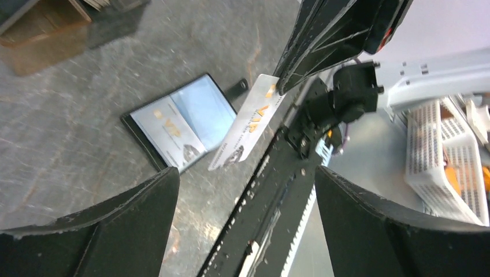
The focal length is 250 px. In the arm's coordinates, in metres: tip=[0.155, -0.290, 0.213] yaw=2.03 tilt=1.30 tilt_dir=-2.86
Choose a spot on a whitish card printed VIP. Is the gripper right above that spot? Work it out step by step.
Whitish card printed VIP: pixel (264, 99)
Where the gripper would land: (159, 203)
Gap right in the image ~ 0.021 m
Gap up in the image ~ 0.059 m
Image right, in the arm's axes = (cos(yaw), sin(yaw)) = (cos(2.03), sin(2.03)) = (-0.443, 0.896)
Image up, in the arm's axes = (-sin(yaw), cos(yaw)) = (-0.896, -0.443)
Move = gap right * image right + gap up * image up = 0.021 * (-0.443, 0.896) + 0.059 * (-0.896, -0.443) = (-0.062, -0.007) m
New position = tip + move = (0.155, -0.290) + (-0.062, -0.007) = (0.093, -0.297) m
Length of the move = sqrt((-0.062)**2 + (-0.007)**2) = 0.062 m
Lined up (within 0.02 m)? 0.062 >= 0.02, so no
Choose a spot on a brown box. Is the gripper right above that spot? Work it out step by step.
Brown box: pixel (45, 38)
Where the gripper would land: (159, 203)
Gap right in the image ~ -0.152 m
Gap up in the image ~ 0.175 m
Image right, in the arm's axes = (cos(yaw), sin(yaw)) = (cos(2.03), sin(2.03)) = (-0.443, 0.896)
Image up, in the arm's axes = (-sin(yaw), cos(yaw)) = (-0.896, -0.443)
Move = gap right * image right + gap up * image up = -0.152 * (-0.443, 0.896) + 0.175 * (-0.896, -0.443) = (-0.089, -0.214) m
New position = tip + move = (0.155, -0.290) + (-0.089, -0.214) = (0.066, -0.504) m
Length of the move = sqrt((-0.089)**2 + (-0.214)**2) = 0.232 m
Lined up (within 0.02 m)? 0.232 >= 0.02, so no
